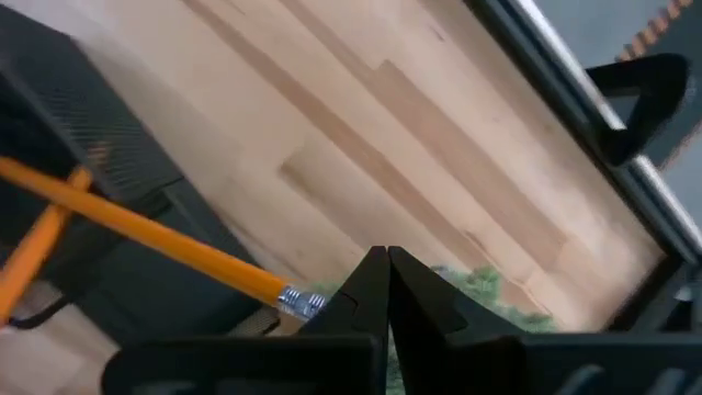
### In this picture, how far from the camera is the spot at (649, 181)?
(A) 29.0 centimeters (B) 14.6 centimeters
A

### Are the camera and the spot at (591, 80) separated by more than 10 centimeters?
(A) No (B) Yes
B

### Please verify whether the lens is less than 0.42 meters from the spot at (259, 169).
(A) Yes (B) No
A

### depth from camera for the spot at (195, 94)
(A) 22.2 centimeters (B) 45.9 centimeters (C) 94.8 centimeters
A

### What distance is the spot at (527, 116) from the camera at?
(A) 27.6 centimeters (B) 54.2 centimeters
A

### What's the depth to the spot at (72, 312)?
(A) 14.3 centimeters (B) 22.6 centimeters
B

